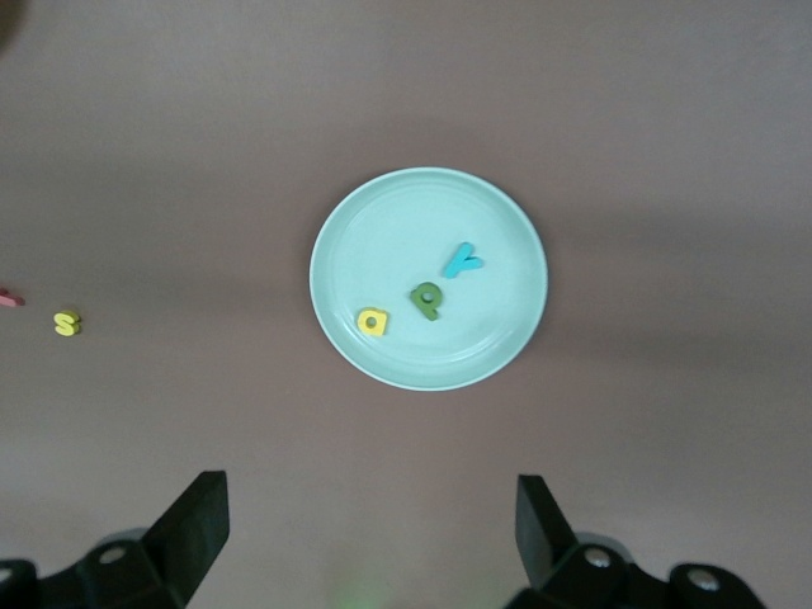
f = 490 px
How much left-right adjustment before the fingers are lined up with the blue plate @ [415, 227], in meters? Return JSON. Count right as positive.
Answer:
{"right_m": 0.019}
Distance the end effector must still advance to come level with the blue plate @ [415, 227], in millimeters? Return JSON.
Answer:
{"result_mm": 264}
